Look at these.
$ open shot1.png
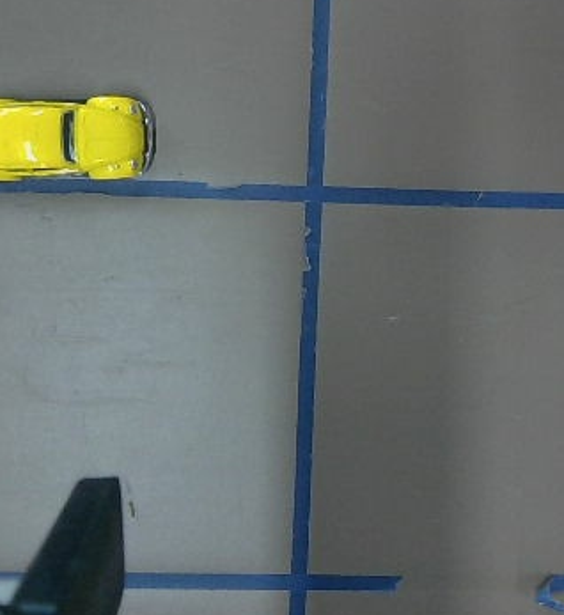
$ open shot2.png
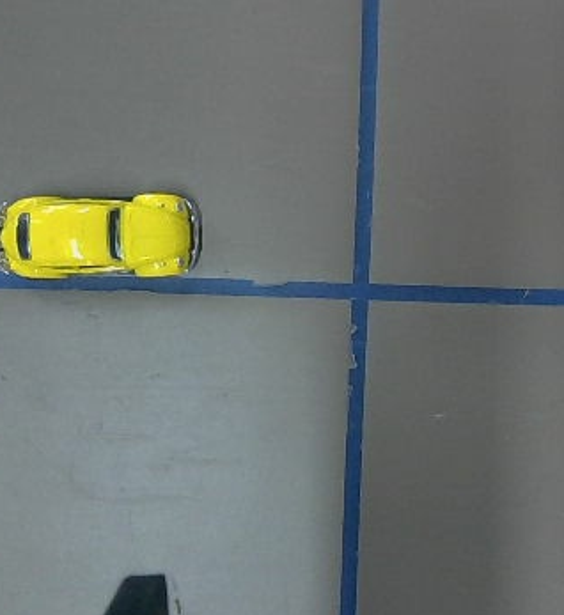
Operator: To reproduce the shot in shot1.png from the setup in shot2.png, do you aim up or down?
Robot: Down.
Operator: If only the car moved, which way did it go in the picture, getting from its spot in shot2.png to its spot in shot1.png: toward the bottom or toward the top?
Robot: Toward the top.
